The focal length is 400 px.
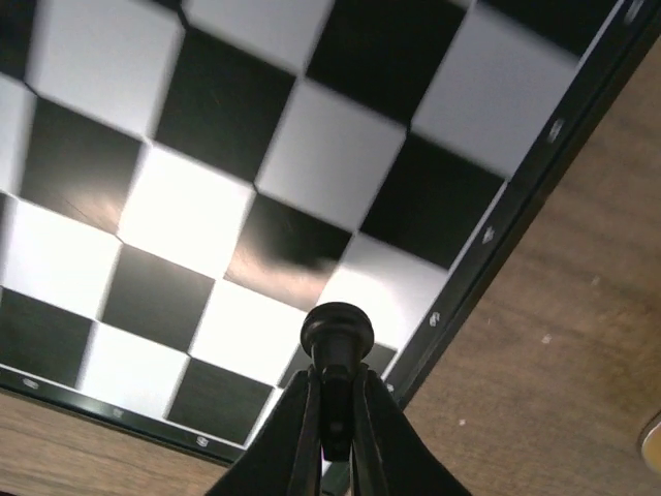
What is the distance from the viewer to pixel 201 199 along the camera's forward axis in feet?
0.380

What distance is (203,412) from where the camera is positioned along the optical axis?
14.6 cm

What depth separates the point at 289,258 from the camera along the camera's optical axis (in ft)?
0.403

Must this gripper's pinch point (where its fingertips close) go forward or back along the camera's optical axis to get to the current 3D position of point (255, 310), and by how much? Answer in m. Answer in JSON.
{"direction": "forward", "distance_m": 0.034}

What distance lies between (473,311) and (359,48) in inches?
3.88

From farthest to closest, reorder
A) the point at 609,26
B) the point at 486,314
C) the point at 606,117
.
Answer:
the point at 486,314 > the point at 606,117 > the point at 609,26

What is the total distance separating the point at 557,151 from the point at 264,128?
8.1 centimetres

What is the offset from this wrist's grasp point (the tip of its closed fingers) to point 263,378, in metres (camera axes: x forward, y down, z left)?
(0.045, 0.011, 0.024)

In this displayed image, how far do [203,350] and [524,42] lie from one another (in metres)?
0.130

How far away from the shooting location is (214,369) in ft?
0.454

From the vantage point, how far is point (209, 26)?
3.91 inches

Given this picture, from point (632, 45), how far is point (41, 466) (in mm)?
267

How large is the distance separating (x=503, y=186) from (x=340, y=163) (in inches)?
1.85

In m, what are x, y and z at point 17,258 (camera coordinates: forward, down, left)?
(0.123, 0.003, 0.096)

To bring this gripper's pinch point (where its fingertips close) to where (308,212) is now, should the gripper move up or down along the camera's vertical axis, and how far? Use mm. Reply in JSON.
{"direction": "up", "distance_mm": 45}

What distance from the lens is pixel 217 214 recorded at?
11.8cm

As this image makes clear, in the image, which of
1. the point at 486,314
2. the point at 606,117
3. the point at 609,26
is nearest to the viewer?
the point at 609,26

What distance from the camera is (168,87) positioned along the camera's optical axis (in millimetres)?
105

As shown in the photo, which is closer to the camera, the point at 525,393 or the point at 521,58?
the point at 521,58

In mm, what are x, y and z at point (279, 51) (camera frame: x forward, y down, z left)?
(101, -50, 12)

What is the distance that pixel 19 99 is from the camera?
0.106 metres

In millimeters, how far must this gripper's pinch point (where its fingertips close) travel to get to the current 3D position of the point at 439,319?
51

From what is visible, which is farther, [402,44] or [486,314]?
[486,314]

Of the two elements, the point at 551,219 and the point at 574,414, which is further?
the point at 574,414

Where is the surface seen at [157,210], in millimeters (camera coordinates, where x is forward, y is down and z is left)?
(117, -11, 50)

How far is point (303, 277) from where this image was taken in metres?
0.125

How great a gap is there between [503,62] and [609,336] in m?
0.113
